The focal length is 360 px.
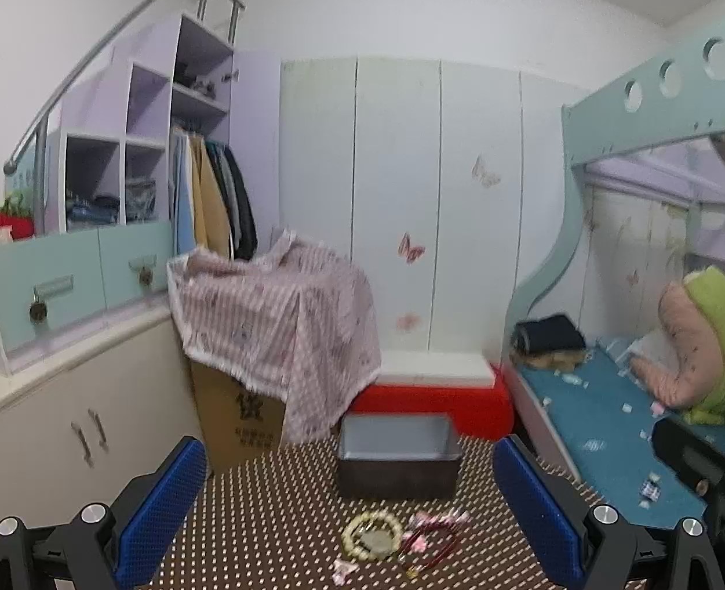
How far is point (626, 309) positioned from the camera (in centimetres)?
155.9

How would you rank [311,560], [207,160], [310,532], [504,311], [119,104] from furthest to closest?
1. [504,311]
2. [207,160]
3. [119,104]
4. [310,532]
5. [311,560]

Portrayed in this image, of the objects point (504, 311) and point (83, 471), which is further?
point (504, 311)

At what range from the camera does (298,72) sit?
1.562m

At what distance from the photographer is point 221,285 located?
1.051 metres

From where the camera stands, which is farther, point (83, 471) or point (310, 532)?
point (83, 471)

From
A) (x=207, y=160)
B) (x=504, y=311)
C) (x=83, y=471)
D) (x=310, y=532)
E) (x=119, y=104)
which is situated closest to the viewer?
(x=310, y=532)

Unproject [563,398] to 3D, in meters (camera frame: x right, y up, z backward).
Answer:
(0.757, -0.364, -1.153)

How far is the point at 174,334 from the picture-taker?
1046mm

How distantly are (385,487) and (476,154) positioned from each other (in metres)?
1.573

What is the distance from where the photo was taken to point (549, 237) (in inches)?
62.08

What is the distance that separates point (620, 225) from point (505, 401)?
1114 millimetres

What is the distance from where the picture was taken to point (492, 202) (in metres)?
1.591

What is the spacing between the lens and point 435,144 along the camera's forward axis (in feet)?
5.157

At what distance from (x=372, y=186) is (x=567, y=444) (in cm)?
134.5

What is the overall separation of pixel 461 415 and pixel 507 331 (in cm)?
50.7

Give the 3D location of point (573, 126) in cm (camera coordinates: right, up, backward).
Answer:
(99.7, 83.4, -136.3)

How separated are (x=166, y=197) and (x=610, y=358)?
210.4 centimetres

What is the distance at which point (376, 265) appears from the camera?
172.1cm

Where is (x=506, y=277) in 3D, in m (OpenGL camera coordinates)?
(0.698, 0.097, -1.651)

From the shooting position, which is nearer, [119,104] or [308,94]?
[119,104]

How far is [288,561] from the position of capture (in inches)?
11.07

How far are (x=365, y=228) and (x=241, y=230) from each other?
0.572 metres
